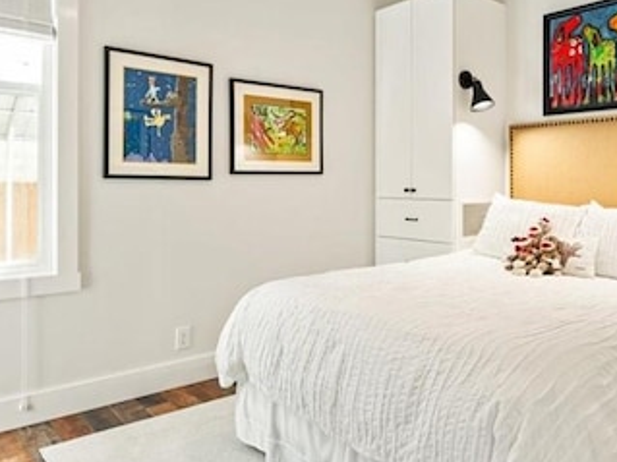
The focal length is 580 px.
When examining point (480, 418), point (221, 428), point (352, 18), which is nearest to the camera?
point (480, 418)

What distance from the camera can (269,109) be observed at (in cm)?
367

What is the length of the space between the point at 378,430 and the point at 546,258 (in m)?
1.38

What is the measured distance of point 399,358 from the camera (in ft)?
5.70

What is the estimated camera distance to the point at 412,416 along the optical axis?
1.65 m

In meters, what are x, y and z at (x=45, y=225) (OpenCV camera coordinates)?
(-1.24, -0.04, 3.08)

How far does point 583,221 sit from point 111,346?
2542 mm

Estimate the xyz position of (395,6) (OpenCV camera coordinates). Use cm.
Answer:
(62, -159, 394)

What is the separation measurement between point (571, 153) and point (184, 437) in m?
2.62

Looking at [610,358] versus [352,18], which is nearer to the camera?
[610,358]

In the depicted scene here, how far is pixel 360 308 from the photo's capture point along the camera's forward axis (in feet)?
6.72

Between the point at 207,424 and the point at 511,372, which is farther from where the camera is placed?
the point at 207,424

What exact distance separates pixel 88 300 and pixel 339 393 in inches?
68.2

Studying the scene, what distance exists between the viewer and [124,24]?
3140 millimetres

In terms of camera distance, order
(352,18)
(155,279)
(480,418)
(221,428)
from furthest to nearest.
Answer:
(352,18) > (155,279) > (221,428) > (480,418)

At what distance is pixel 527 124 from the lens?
12.0 ft

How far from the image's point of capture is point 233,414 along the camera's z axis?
3017 millimetres

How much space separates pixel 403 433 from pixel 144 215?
209 cm

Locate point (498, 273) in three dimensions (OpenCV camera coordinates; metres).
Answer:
(0.93, 0.21, 2.74)

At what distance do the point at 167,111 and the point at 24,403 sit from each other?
1570 millimetres

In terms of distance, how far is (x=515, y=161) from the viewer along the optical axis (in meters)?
3.74

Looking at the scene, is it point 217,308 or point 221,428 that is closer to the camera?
point 221,428

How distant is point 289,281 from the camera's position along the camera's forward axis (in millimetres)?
2511
